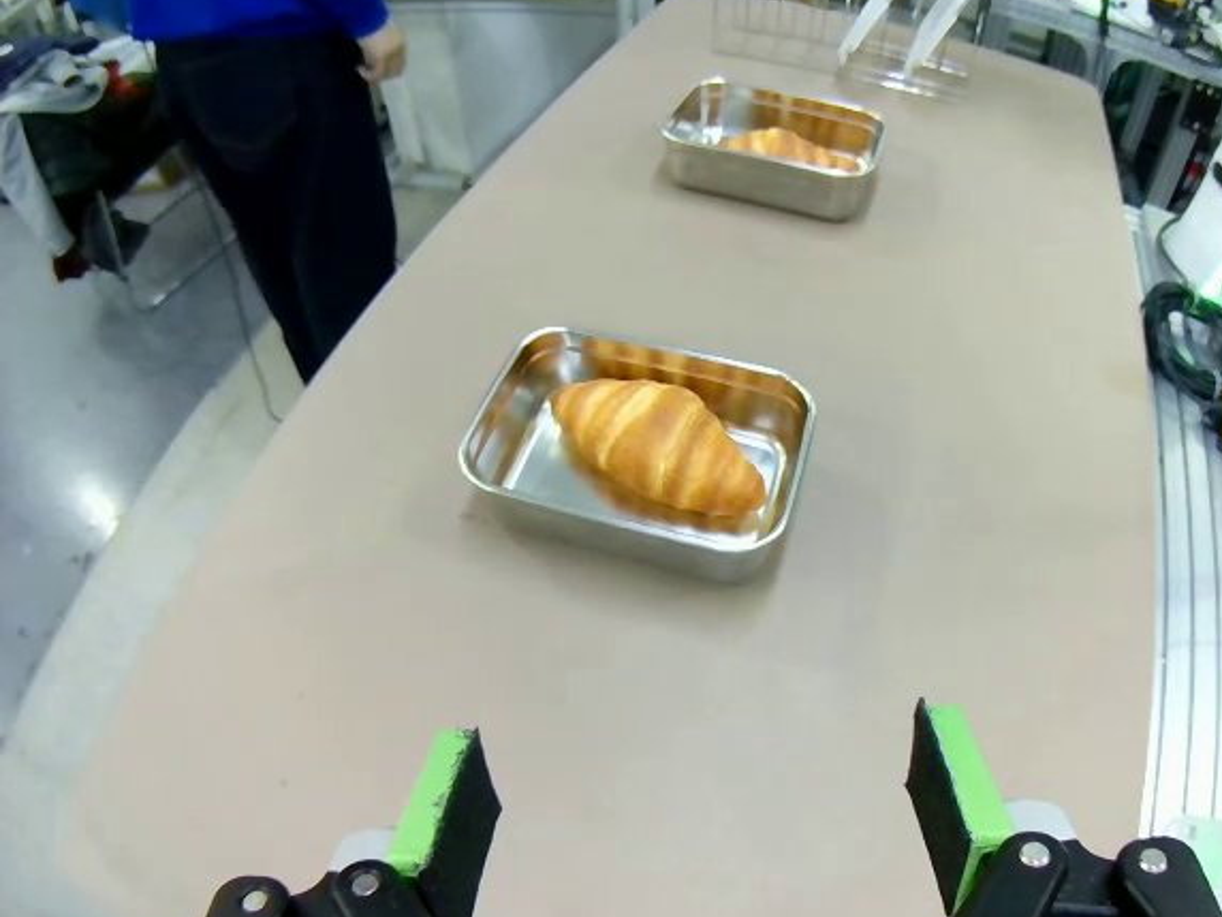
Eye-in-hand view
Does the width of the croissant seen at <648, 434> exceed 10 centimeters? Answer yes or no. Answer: No.
